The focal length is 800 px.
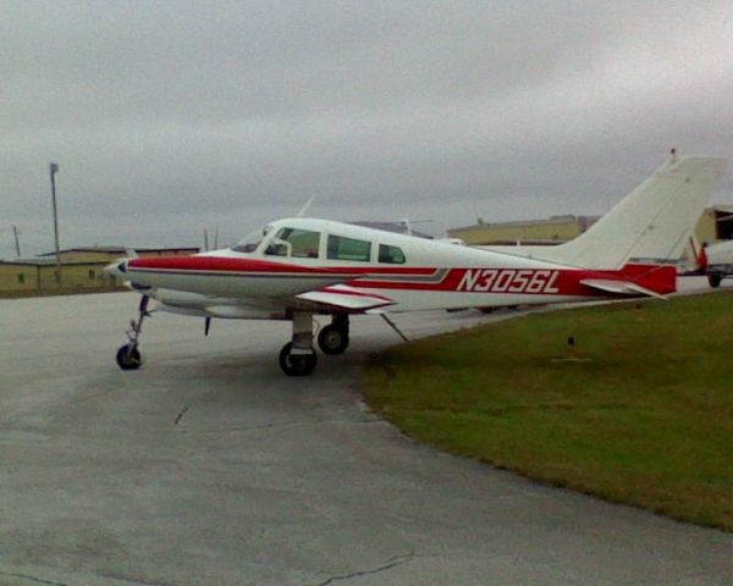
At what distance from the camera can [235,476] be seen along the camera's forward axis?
6.64 meters

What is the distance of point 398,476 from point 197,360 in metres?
8.72

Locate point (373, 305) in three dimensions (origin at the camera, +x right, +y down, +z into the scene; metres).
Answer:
(0.11, 0.21, 12.89)

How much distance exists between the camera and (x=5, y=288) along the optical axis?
250 ft

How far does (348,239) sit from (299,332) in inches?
72.6

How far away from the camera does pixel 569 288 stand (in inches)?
523

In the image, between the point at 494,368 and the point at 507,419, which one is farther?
the point at 494,368

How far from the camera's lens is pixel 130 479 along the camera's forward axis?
6.54 m

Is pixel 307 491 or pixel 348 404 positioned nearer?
pixel 307 491

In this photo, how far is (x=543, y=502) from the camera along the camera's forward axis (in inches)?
231

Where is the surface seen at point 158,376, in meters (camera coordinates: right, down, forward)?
(-3.29, 1.32, 12.68)

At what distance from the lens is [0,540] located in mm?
4984

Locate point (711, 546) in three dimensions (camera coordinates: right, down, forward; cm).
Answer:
(212, 155, 492)

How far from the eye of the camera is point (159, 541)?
16.3 feet

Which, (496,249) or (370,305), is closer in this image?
(370,305)

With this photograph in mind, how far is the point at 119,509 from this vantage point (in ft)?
18.6

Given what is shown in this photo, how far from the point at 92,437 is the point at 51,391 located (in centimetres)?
361

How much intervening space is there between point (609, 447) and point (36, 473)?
5.13m

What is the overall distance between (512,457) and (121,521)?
3.41 metres

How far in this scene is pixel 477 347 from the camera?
15344 mm

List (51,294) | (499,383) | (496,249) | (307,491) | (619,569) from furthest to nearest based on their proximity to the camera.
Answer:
(51,294) > (496,249) > (499,383) > (307,491) > (619,569)

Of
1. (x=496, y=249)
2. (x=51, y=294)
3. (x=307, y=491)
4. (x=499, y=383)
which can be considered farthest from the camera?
(x=51, y=294)

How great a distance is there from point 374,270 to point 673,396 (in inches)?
204
